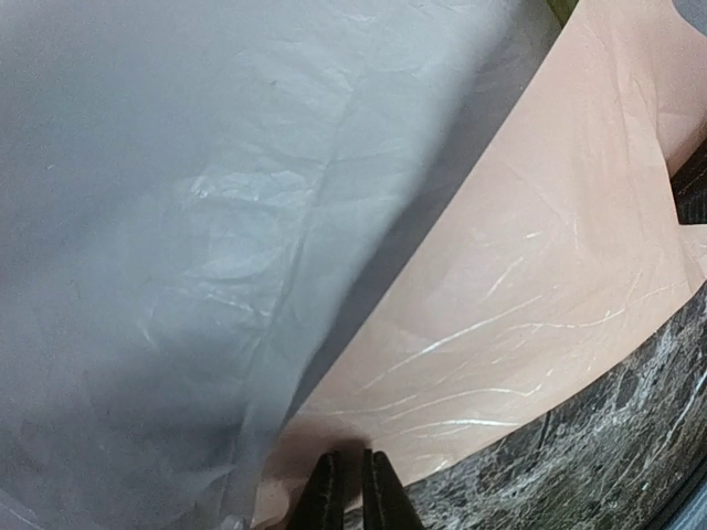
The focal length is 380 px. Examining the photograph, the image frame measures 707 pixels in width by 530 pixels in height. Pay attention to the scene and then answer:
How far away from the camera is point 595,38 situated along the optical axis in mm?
95

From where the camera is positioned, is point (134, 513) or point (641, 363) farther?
point (641, 363)

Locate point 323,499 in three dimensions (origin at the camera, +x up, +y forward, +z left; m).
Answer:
(-0.048, 0.068, 0.004)

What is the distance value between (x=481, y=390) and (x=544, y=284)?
0.04 m

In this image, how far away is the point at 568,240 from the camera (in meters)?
0.10

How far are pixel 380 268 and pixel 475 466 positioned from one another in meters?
0.07

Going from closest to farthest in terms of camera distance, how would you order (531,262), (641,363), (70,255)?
(70,255) → (531,262) → (641,363)

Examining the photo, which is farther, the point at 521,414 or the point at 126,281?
the point at 521,414

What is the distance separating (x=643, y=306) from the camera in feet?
0.37

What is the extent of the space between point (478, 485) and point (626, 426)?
82 mm

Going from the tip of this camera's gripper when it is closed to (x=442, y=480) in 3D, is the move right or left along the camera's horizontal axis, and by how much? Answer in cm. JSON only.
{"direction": "right", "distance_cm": 2.9}

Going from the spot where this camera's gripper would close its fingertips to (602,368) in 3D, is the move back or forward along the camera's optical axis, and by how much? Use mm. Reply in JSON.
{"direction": "forward", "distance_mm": 22}

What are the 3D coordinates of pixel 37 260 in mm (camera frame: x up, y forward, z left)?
(2, 73, 76)

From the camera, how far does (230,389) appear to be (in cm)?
8.5

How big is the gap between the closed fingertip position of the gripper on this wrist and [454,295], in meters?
0.05

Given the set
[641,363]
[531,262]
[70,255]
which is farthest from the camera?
[641,363]

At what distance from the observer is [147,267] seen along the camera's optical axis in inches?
3.12

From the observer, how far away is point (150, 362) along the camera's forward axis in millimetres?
81

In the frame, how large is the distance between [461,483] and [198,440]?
3.24 inches

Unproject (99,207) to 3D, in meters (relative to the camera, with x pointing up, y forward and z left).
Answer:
(0.014, 0.075, 0.057)

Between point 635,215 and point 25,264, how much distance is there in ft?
0.61

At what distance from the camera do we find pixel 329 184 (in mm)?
86

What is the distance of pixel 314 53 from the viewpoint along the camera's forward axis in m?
0.08

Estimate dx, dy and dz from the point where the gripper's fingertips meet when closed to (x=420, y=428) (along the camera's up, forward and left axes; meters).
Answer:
(0.009, 0.004, -0.019)

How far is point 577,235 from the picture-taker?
99 millimetres
